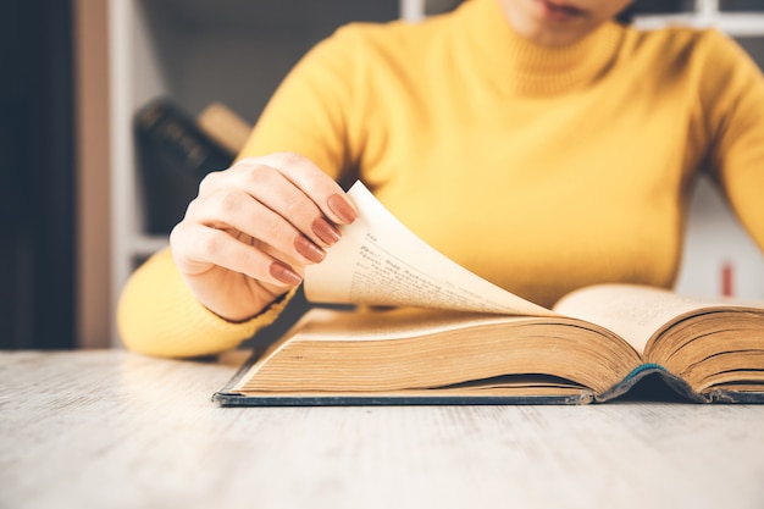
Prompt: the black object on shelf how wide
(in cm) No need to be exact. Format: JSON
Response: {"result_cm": 15}

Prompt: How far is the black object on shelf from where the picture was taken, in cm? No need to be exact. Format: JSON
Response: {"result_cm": 102}

